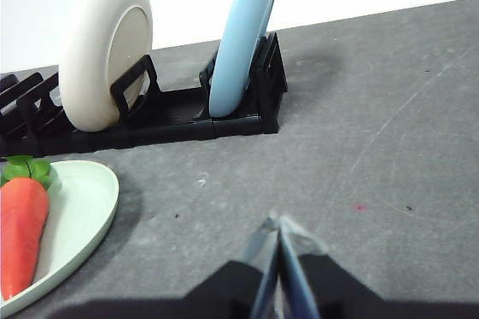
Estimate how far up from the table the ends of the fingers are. ~11.9cm
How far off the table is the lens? ~21.3cm
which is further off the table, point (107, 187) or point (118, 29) point (118, 29)
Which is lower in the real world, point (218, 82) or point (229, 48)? point (218, 82)
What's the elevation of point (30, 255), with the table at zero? ~2.0cm
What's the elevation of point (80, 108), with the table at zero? ~7.3cm
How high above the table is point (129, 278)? ~0.0cm
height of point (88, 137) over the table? ~2.0cm
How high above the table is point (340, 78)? ~0.0cm
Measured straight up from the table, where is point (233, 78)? ~7.5cm
